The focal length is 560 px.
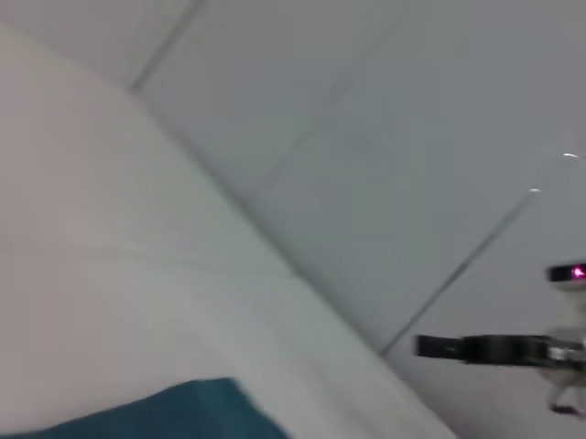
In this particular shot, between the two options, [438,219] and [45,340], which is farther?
[438,219]

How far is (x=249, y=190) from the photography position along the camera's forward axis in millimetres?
1110

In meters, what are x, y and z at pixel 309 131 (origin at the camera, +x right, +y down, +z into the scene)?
(0.042, -0.177, 1.069)

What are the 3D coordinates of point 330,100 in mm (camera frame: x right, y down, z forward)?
(83, -233, 1054)

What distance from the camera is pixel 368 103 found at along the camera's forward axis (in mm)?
1017

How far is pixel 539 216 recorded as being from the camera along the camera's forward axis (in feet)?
2.829

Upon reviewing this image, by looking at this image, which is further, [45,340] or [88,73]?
[88,73]

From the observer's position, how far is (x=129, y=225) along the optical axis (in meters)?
0.629

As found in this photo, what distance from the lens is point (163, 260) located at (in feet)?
2.031

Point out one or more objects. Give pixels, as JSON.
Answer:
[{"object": "shirt", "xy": [174, 416]}]

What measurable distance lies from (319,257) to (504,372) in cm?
35.9

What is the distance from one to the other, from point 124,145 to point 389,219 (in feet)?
1.500

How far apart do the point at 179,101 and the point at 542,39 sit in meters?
0.717

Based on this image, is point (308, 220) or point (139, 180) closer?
point (139, 180)

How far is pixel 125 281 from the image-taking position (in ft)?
1.742

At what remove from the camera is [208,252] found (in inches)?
28.48

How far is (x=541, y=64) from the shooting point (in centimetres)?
88.5

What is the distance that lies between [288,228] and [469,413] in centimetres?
44.3
